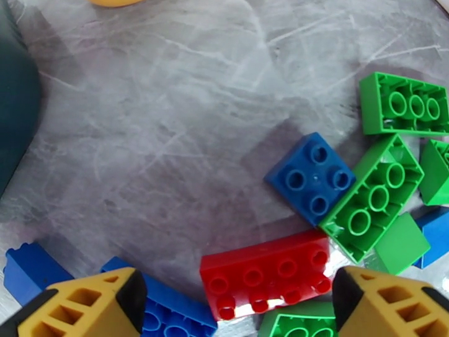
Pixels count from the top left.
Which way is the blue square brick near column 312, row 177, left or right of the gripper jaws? right
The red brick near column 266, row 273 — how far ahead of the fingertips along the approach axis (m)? ~0.015 meters
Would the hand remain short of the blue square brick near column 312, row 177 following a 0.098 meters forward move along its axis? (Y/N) N
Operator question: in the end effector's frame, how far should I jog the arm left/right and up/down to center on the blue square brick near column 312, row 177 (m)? 0.030 meters right, then 0.022 meters up
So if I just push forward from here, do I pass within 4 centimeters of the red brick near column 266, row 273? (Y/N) Y
